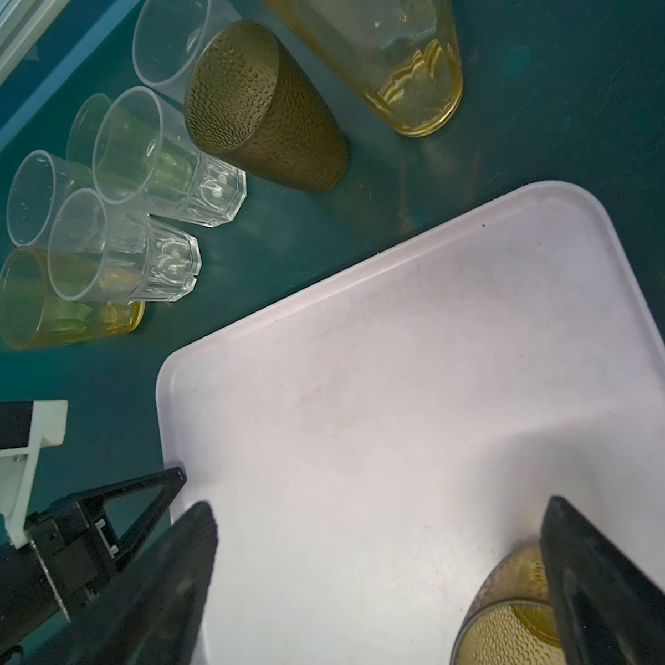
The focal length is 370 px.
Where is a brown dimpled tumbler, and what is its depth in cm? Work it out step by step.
Pixel: (260, 121)
Edges: (216, 156), (310, 82)
Span in the image = √((310 − 216)² + (156 − 82)²) = 120 px
Real span ≈ 7.2 cm
Depth = focal length × real span ÷ span in the image = 370 × 7.2 ÷ 120 = 22.2 cm
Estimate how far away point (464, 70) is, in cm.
26.0
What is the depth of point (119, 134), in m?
0.301
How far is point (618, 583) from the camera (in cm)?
6.8
